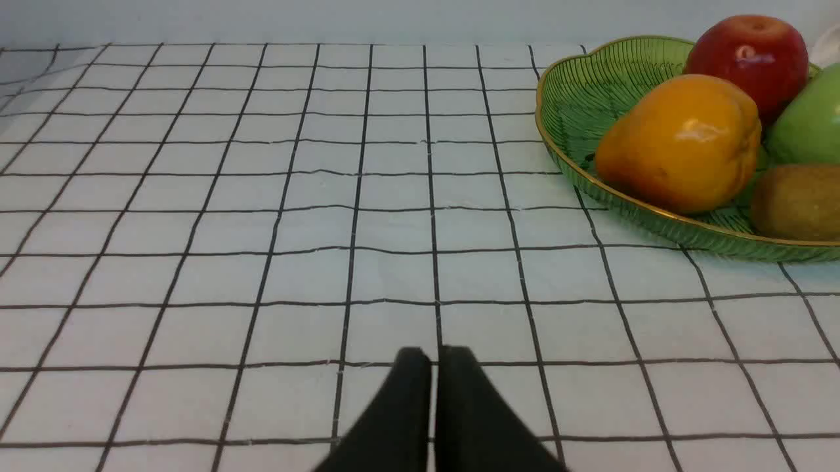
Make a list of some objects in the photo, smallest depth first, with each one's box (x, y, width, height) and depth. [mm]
- orange yellow fruit: [595, 74, 166, 140]; 314 mm
- brown potato: [750, 164, 90, 77]; 325 mm
- green fruit: [766, 63, 74, 101]; 368 mm
- red apple: [684, 15, 124, 112]; 394 mm
- green basket: [536, 36, 304, 226]; 453 mm

